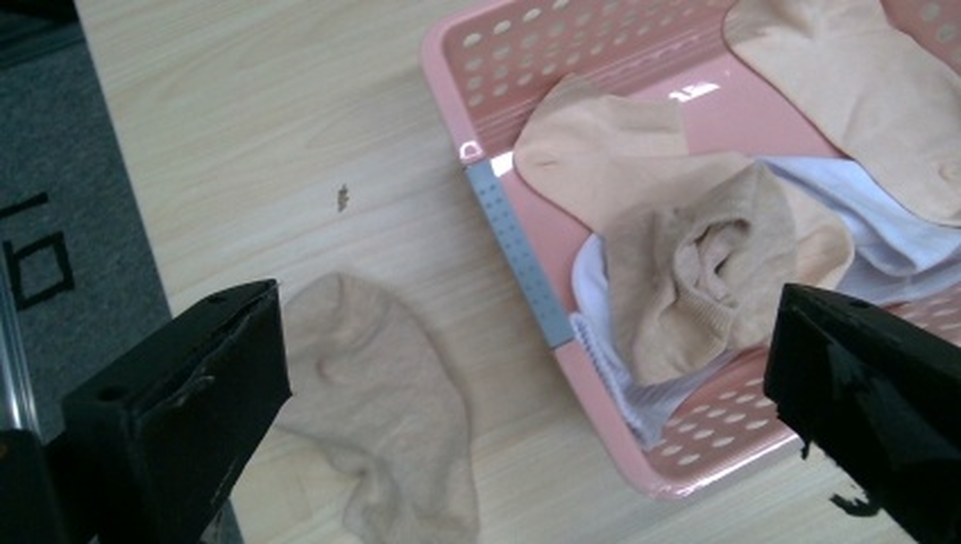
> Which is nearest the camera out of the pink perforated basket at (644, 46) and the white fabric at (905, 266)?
The white fabric is nearer.
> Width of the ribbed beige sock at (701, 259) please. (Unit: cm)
Just about 9.0 cm.
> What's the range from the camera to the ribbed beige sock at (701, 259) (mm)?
Somewhere near 221 mm.
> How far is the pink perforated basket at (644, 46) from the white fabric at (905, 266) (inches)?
Somewhere around 7.0 in.
